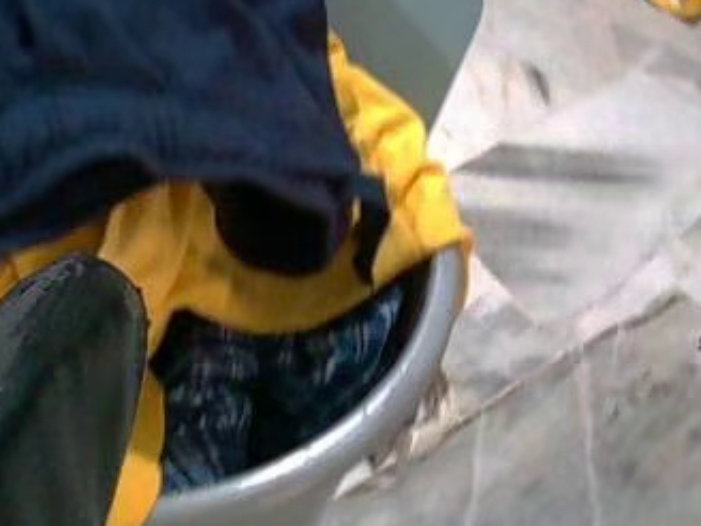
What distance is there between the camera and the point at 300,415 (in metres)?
0.384

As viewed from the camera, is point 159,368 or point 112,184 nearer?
point 112,184

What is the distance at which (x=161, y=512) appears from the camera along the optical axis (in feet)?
1.019

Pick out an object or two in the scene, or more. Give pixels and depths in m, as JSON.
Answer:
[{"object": "basin", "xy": [321, 467], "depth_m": 0.338}]

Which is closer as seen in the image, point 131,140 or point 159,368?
point 131,140

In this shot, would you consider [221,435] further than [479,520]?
No

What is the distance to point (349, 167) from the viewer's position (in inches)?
14.97

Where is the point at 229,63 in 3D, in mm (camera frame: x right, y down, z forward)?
(-50, -83, 360)

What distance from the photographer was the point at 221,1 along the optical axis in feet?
1.195

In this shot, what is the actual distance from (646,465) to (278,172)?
2.869 ft

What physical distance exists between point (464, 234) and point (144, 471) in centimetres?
19.6

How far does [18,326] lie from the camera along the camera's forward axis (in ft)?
0.256

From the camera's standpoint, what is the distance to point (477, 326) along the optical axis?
1.165m

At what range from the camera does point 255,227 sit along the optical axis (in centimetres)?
36.2

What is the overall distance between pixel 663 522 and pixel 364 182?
2.655 feet

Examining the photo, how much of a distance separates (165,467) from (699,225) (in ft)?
4.007

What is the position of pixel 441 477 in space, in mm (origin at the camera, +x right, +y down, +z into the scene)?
(106, 253, 1001)

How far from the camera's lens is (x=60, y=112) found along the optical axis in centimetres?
28.7
